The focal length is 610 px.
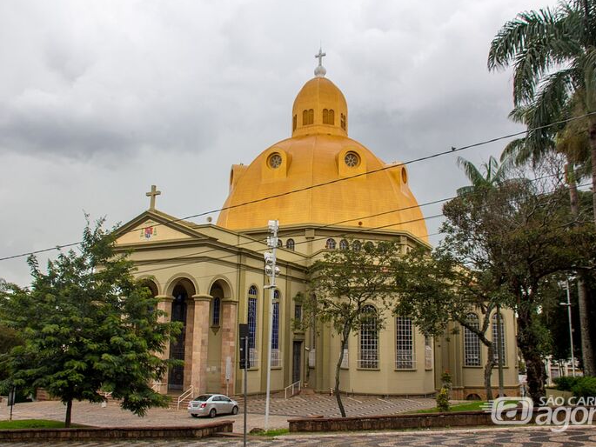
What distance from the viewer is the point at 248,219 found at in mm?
40591

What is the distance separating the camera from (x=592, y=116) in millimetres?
20864

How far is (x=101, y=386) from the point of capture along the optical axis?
2031cm

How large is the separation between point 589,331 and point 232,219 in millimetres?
23079

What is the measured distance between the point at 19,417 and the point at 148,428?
10927 mm

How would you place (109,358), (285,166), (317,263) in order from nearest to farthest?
(109,358), (317,263), (285,166)

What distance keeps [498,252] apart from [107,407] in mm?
20372

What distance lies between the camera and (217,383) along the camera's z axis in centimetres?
3160

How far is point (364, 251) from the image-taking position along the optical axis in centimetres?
2517

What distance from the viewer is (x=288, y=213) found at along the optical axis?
131 ft

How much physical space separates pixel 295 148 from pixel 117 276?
23554mm

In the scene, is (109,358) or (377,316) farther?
(377,316)

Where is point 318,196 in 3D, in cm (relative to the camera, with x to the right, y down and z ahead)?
(136, -178, 3991)

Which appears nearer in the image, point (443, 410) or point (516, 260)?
point (516, 260)

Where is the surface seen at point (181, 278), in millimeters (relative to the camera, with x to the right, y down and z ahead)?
(-6071, 2875, 31920)

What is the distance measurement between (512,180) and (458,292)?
5.57m

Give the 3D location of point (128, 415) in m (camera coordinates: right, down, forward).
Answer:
(-7.51, 8.49, 27.14)

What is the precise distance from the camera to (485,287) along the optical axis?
21.4m

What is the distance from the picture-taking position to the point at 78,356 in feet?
65.6

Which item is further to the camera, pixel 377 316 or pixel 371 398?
pixel 371 398

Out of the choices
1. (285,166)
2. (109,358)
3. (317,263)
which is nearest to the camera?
(109,358)

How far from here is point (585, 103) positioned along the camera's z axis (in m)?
21.1

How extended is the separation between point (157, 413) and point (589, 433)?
1840 cm
